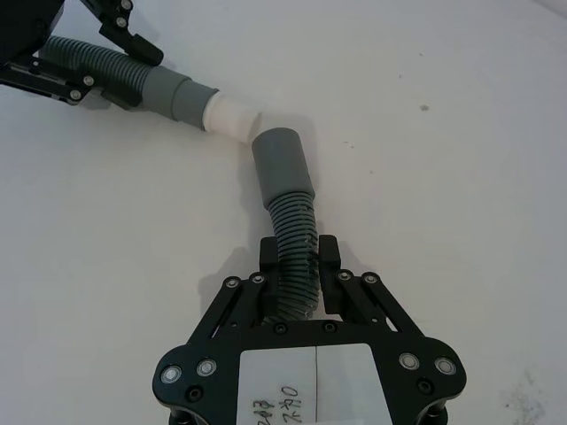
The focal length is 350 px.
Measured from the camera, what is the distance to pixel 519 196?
0.682ft

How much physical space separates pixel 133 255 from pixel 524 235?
22.4 cm

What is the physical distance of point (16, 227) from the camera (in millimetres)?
200

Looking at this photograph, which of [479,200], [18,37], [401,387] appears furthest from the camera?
[479,200]

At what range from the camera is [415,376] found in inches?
3.89

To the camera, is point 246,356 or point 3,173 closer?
point 246,356

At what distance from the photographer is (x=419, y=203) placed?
206 mm

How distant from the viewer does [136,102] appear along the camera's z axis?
0.201 metres

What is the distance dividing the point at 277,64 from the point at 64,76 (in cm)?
12.8

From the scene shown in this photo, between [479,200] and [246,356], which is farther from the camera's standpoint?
[479,200]

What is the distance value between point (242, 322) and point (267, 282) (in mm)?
26

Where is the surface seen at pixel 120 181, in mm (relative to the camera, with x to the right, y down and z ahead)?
(-99, -19, 208)

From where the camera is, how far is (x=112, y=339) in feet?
0.583

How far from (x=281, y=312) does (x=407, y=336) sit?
6.7cm

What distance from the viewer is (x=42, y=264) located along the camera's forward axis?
19.3 centimetres

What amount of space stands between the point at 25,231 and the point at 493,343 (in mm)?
268

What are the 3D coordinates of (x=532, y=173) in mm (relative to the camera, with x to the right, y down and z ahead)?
(152, -24, 213)

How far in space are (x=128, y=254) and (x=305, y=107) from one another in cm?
14.1

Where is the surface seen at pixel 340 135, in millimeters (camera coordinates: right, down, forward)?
(35, -49, 220)

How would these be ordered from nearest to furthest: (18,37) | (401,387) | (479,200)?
(401,387) → (18,37) → (479,200)

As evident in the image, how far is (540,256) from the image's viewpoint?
0.197 meters

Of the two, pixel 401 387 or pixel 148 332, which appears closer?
pixel 401 387

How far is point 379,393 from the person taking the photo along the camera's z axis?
0.310 feet
